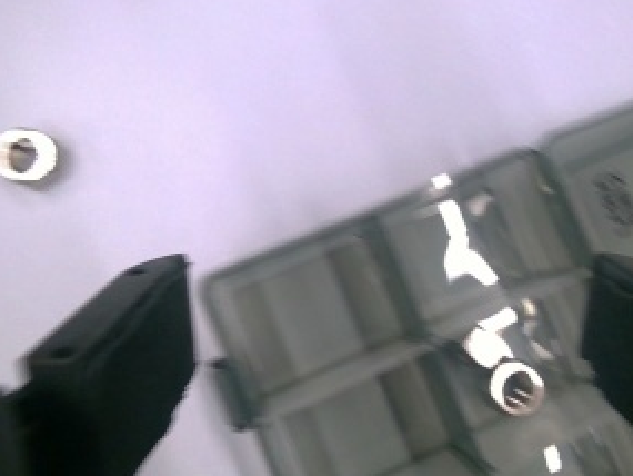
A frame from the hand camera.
Work out how far point x=38, y=27 is from the camera's viewpoint.
a) 8.1 inches
b) 5.2 inches
c) 12.8 inches
d) 20.2 inches
Answer: a) 8.1 inches
distance point x=367, y=181 and the nut at pixel x=516, y=388
a) 4.0 inches
b) 2.8 inches
c) 5.8 inches
d) 1.9 inches
Answer: a) 4.0 inches
What is the distance between the camera and the nut at pixel x=516, y=388?
a) 7.1 inches
b) 2.0 inches
c) 3.7 inches
d) 13.5 inches
Answer: a) 7.1 inches
What's the range from the camera to point x=41, y=36?
a) 11.6 inches
b) 8.1 inches
Answer: b) 8.1 inches
How far apart, point to point, are point x=485, y=252 and point x=312, y=463?
a) 4.4 inches
b) 7.2 inches
Answer: a) 4.4 inches
What distance is point x=43, y=50 from the camera at?
a) 8.1 inches
b) 16.3 inches
Answer: a) 8.1 inches
